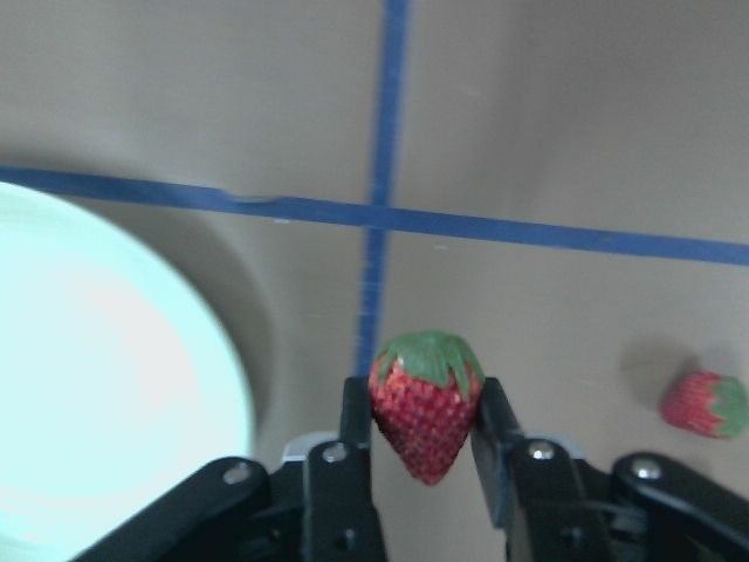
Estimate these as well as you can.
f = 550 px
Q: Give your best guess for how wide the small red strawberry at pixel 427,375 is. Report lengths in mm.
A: 29
